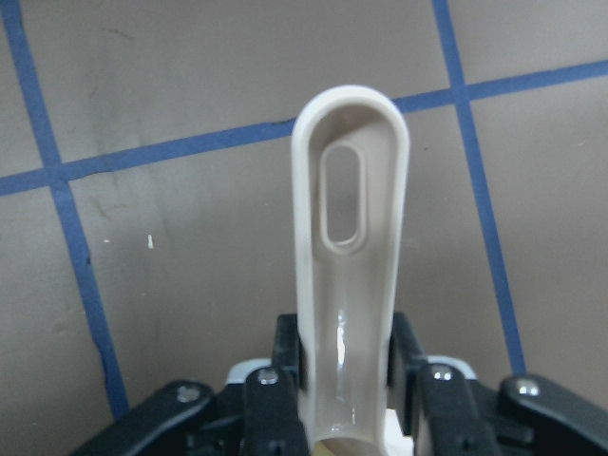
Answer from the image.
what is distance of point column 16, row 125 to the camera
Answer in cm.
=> Approx. 23.8 centimeters.
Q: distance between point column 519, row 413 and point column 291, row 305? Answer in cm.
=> Approx. 17.1 centimeters.
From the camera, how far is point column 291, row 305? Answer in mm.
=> Approx. 259 millimeters.
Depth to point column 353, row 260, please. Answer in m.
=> Approx. 0.152 meters.
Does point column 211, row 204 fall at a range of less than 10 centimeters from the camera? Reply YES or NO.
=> NO.
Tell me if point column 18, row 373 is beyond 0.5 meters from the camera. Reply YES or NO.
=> NO.
